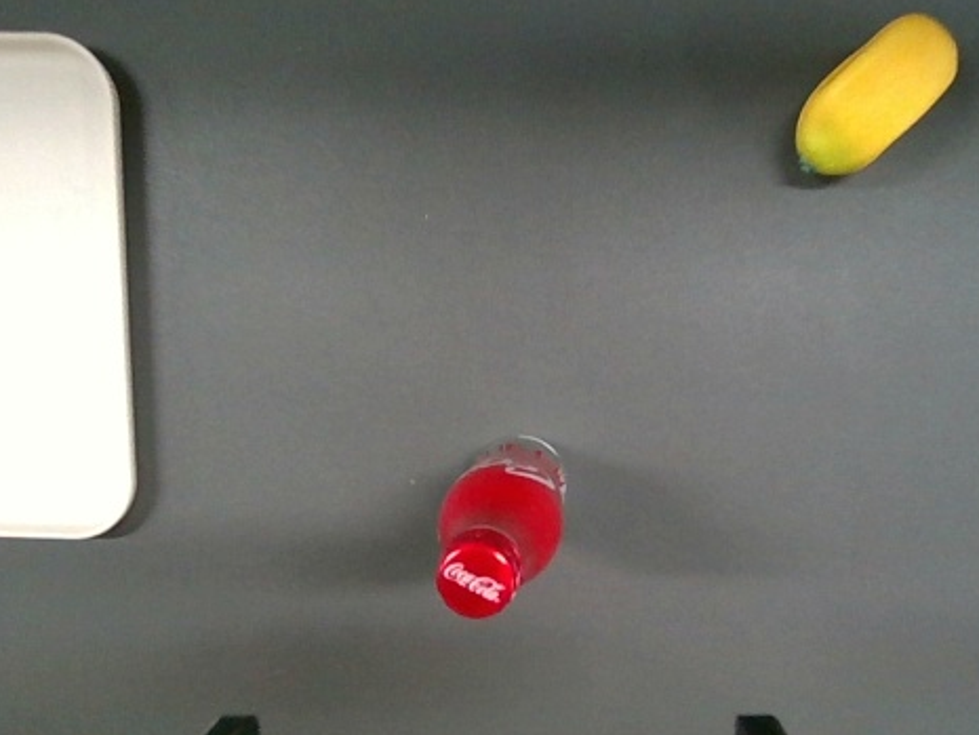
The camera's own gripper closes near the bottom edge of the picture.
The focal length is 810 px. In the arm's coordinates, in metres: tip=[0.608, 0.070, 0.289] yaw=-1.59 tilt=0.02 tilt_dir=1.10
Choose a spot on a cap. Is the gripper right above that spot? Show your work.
Cap: at (481, 565)
Going straight down, the gripper lands at: (521, 569)
Offset right in the picture ≈ -0.013 m
Offset up in the picture ≈ 0.003 m
Picture right, in the arm's axes = (cos(yaw), sin(yaw)) = (cos(-1.59), sin(-1.59)) = (-0.019, -1.000)
Picture up, in the arm's axes = (-sin(yaw), cos(yaw)) = (1.000, -0.019)
Move = offset right × picture right + offset up × picture up = -0.013 × (-0.019, -1.000) + 0.003 × (1.000, -0.019) = (0.003, 0.013) m
New position = tip + move = (0.608, 0.070) + (0.003, 0.013) = (0.611, 0.083) m
Length of the move = √(0.003² + 0.013²) = 0.013 m
Lined up (within 0.02 m)? 0.013 < 0.02, so yes
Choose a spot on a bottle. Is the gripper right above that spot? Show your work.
Bottle: at (500, 519)
Going straight down, the gripper lands at: (521, 569)
Offset right in the picture ≈ -0.009 m
Offset up in the picture ≈ 0.012 m
Picture right, in the arm's axes = (cos(yaw), sin(yaw)) = (cos(-1.59), sin(-1.59)) = (-0.019, -1.000)
Picture up, in the arm's axes = (-sin(yaw), cos(yaw)) = (1.000, -0.019)
Move = offset right × picture right + offset up × picture up = -0.009 × (-0.019, -1.000) + 0.012 × (1.000, -0.019) = (0.012, 0.009) m
New position = tip + move = (0.608, 0.070) + (0.012, 0.009) = (0.620, 0.079) m
Length of the move = √(0.012² + 0.009²) = 0.015 m
Lined up (within 0.02 m)? 0.015 < 0.02, so yes
